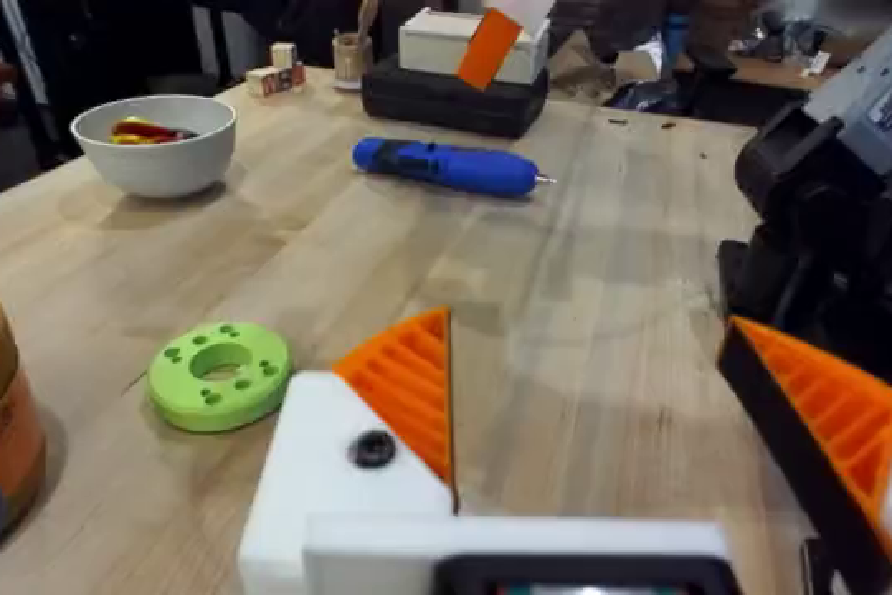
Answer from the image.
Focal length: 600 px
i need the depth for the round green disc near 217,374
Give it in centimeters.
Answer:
40.3 cm.
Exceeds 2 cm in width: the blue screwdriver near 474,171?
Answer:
Yes.
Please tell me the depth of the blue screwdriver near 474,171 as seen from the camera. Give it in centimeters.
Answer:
62.9 cm.
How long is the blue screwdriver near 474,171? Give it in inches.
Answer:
8.9 in.
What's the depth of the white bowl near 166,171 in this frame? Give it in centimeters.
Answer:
56.3 cm.
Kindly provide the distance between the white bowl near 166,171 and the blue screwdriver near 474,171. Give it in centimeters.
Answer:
30.0 cm.
